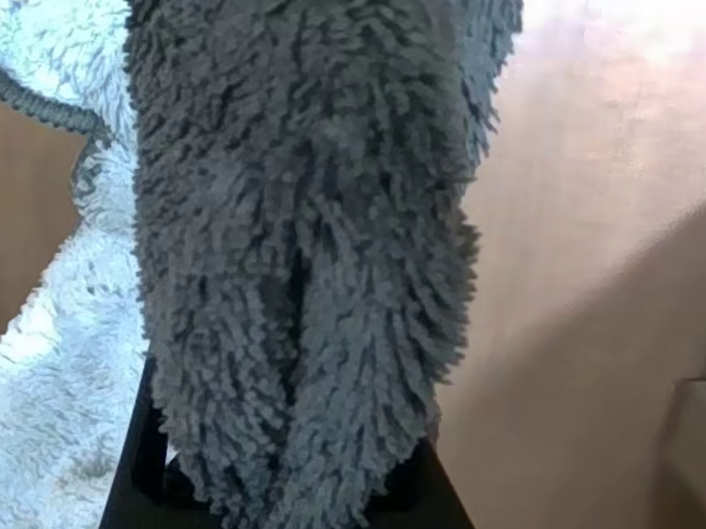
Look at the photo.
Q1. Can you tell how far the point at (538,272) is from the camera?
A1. 474 millimeters

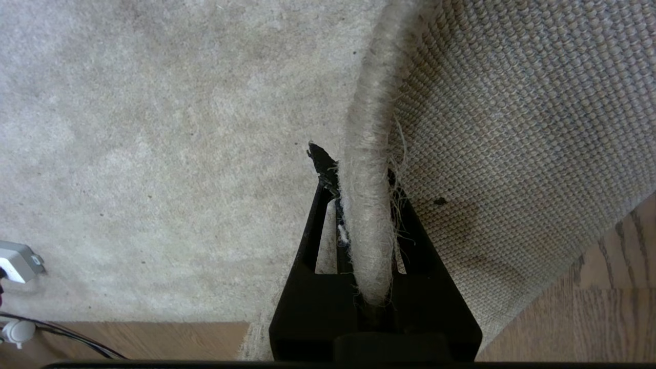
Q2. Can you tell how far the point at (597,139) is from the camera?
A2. 120 millimeters

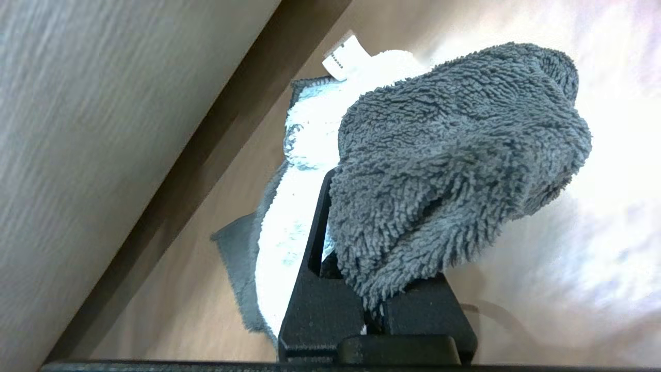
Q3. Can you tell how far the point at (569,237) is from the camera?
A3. 132 millimeters

